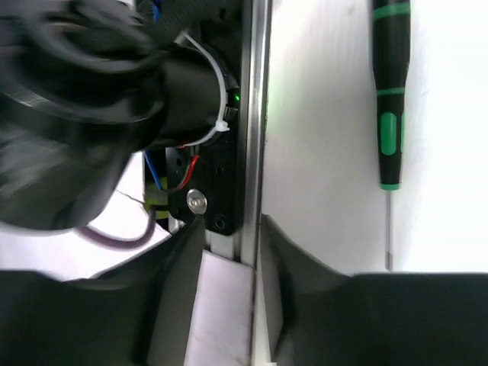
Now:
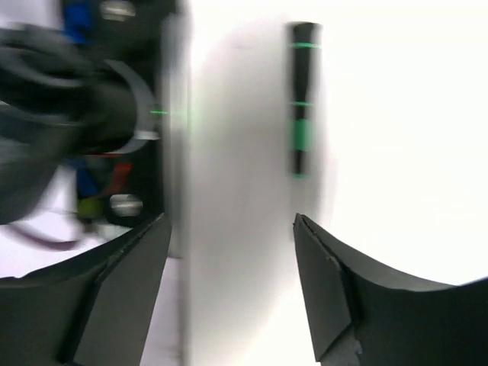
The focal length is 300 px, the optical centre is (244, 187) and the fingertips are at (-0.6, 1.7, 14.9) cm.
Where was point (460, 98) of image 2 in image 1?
out of view
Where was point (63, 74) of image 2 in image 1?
[121, 54]
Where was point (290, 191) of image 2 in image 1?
[382, 205]
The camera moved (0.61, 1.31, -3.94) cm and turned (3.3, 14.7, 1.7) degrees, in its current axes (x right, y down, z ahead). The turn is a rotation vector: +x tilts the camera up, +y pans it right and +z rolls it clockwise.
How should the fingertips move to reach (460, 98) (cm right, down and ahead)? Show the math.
Match in image 1: out of view, so can't triangulate
Estimated depth ≈ 17.4 cm
Right of the camera ≈ 12.7 cm
Down from the camera ≈ -5.2 cm
From the fingertips = (right, down, depth) - fingertips = (12.7, -5.2, 17.4) - (-0.6, 1.7, 14.9) = (13.3, -6.9, 2.5) cm
Between the fingers? no
